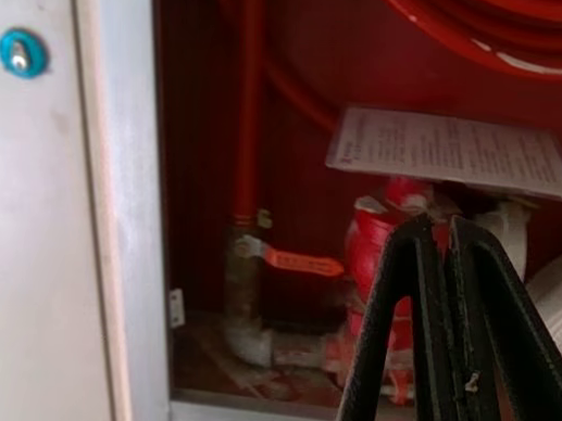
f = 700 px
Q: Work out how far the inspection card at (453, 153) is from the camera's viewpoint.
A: It's 21.6 inches away.
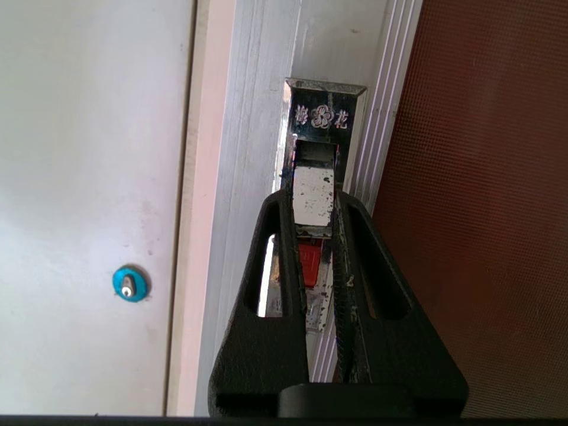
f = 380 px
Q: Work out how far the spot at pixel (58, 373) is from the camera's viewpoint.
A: It's 21.5 inches away.
